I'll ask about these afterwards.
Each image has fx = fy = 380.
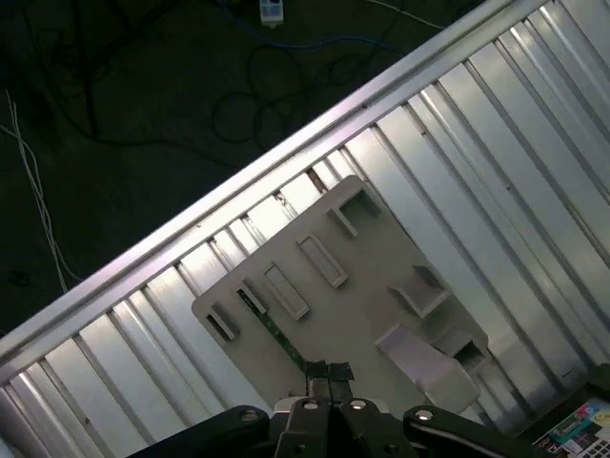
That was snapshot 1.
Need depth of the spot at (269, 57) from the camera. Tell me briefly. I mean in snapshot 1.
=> Approximately 120.7 cm.
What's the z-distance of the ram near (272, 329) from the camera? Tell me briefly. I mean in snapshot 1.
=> 34.3 cm.
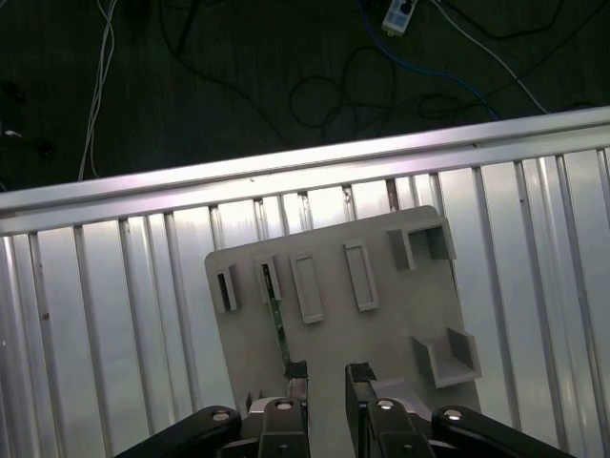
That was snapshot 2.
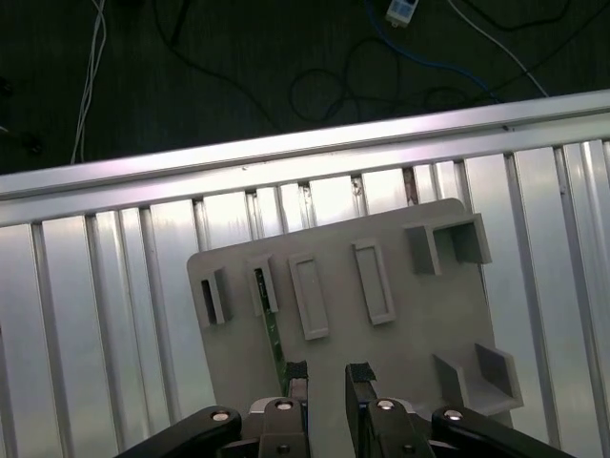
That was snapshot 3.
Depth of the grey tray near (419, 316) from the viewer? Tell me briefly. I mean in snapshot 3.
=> It's 27.3 cm away.
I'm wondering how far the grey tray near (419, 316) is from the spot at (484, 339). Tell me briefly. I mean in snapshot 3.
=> Somewhere around 5.1 cm.
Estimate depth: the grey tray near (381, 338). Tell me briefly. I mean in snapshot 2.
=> Estimated at 32.4 cm.
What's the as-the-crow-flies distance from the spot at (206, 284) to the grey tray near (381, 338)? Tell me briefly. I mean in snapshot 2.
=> roughly 15.9 cm
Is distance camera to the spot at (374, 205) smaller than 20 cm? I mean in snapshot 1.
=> No.
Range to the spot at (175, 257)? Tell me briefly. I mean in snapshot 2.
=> It's roughly 33.1 cm from the lens.
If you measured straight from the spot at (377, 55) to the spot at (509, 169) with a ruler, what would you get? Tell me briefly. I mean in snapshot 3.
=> 96.3 cm
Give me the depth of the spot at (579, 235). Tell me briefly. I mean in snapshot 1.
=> About 38.2 cm.
